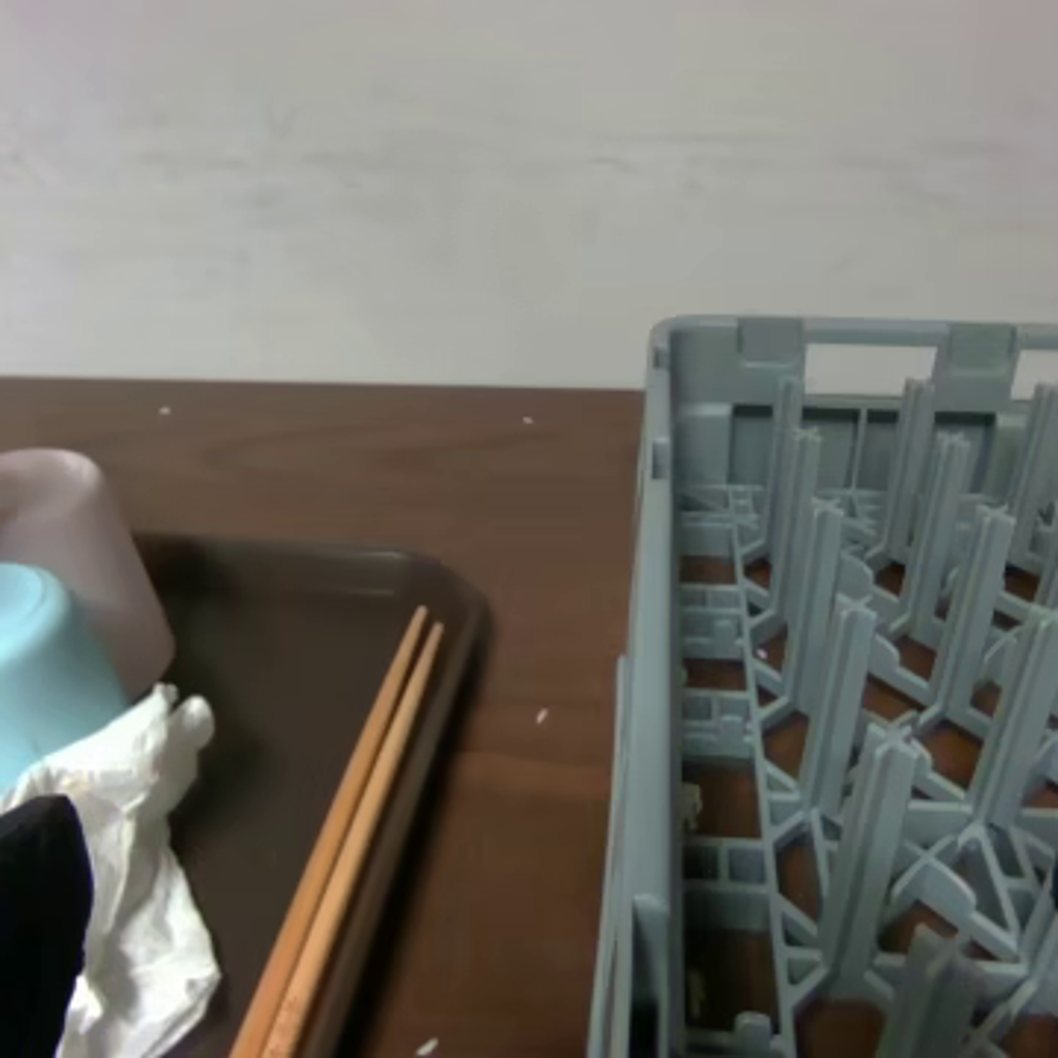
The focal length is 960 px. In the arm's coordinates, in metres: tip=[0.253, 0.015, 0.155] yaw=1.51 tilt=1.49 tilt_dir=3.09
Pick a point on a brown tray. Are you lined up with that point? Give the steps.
Brown tray: pixel (292, 615)
Where the gripper would land if lowered straight down: below the image
Gap right in the image ≈ -0.125 m
Gap up in the image ≈ 0.265 m
Image right, in the arm's axes = (cos(yaw), sin(yaw)) = (cos(1.51), sin(1.51)) = (0.061, 0.998)
Image up, in the arm's axes = (-sin(yaw), cos(yaw)) = (-0.998, 0.061)
Move = gap right × image right + gap up × image up = -0.125 × (0.061, 0.998) + 0.265 × (-0.998, 0.061) = (-0.272, -0.109) m
New position = tip + move = (0.253, 0.015) + (-0.272, -0.109) = (-0.019, -0.094) m
Distance to move = √((-0.272)² + (-0.109)²) = 0.293 m
Lined up (within 0.02 m)? 0.293 ≥ 0.02, so no
